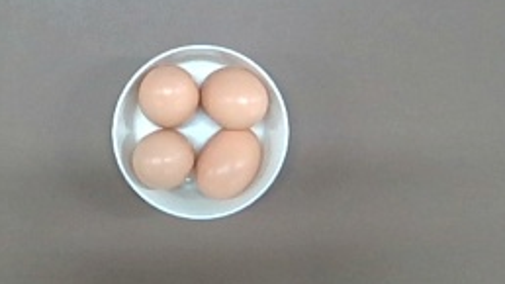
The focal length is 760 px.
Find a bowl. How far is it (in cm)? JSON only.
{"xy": [200, 57], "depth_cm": 53.3}
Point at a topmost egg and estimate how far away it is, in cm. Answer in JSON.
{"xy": [169, 91], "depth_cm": 50.4}
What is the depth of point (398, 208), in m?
0.573
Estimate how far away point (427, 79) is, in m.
0.559
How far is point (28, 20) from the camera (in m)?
0.547
